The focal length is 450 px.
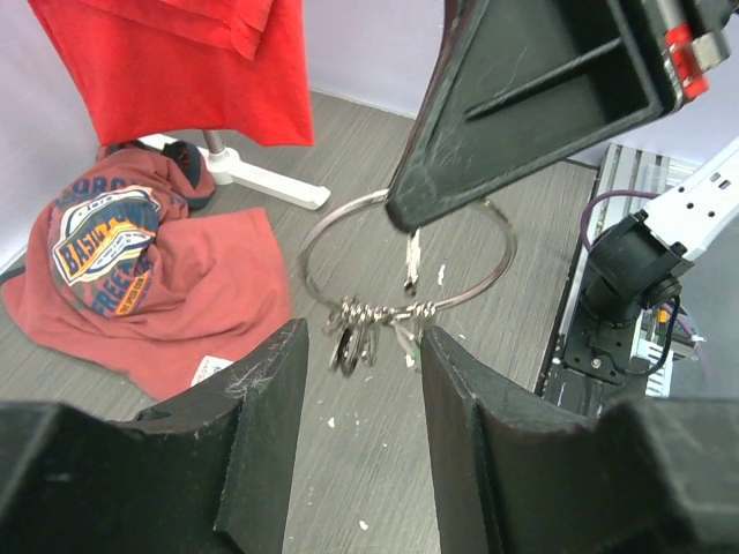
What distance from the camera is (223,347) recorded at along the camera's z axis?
0.534m

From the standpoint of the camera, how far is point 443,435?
0.337 feet

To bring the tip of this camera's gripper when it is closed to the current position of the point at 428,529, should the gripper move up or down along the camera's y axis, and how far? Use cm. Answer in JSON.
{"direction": "down", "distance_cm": 22.6}

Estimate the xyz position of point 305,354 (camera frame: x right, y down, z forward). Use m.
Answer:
(-0.020, 0.024, 0.141)

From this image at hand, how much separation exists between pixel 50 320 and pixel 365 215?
16.68 inches

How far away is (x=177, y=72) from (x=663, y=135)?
0.690 meters

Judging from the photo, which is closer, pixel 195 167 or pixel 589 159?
pixel 195 167

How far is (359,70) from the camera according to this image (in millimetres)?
814

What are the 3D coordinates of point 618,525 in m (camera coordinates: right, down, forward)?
(0.021, 0.021, 0.038)

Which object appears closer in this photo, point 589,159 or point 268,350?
point 268,350

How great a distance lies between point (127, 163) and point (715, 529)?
717 millimetres

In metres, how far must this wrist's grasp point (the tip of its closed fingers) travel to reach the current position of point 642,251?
0.396

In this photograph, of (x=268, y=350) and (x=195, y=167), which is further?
(x=195, y=167)

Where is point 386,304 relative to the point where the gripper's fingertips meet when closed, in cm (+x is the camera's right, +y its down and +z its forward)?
(2.3, 1.5, 42.5)

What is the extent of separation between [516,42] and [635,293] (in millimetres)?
395

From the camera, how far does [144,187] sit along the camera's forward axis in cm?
58.5

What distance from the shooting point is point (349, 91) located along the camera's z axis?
814 millimetres

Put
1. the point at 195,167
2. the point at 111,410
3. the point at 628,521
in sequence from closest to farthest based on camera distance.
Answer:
1. the point at 628,521
2. the point at 111,410
3. the point at 195,167

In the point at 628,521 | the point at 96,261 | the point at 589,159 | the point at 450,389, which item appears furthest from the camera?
the point at 589,159

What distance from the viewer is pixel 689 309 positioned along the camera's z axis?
55.8 centimetres

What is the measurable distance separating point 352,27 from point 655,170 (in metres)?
0.537

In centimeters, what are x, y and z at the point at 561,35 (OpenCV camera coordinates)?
(5.7, -7.2, 13.2)

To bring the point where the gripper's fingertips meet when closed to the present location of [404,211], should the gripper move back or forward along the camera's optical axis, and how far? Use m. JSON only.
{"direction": "back", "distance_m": 0.019}

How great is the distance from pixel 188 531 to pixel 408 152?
0.108 m

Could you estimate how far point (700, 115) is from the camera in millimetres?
633

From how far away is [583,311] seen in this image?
0.548 meters

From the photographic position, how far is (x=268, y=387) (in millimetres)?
92
